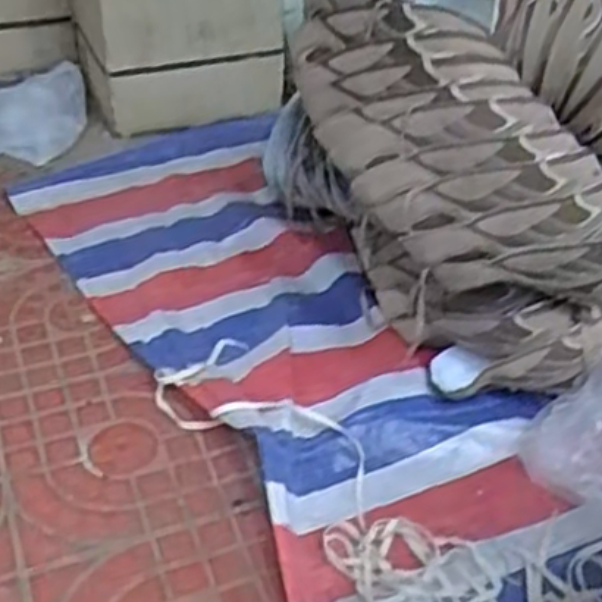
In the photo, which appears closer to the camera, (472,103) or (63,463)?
(472,103)

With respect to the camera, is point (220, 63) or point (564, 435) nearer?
point (564, 435)

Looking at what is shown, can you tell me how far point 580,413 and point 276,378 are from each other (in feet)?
1.14

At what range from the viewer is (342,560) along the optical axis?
0.92 m

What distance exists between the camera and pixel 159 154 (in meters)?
1.51

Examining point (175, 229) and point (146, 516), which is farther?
point (175, 229)

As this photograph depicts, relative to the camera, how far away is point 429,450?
1.03 m

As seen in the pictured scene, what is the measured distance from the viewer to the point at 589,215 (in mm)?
918

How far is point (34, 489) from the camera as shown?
1006 mm

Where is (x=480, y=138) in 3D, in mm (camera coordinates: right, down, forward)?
(180, -162, 930)

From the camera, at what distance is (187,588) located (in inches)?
35.72

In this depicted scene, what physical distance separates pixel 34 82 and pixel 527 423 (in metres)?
0.97

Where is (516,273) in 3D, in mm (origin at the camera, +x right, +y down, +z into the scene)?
(219, -28, 953)

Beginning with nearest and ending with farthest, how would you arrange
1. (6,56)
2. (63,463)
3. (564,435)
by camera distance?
(564,435), (63,463), (6,56)

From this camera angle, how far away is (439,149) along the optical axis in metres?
0.94

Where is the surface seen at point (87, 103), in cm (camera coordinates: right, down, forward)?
(-36.1, -33.4, 160.3)

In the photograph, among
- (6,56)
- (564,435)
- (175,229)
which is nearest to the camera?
(564,435)

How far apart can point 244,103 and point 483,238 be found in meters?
0.65

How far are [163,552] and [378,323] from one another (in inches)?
14.90

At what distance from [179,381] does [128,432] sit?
0.08 meters

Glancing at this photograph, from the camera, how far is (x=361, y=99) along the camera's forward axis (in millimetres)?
1002

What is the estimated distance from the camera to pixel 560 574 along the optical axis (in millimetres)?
911

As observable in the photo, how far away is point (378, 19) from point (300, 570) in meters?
0.56
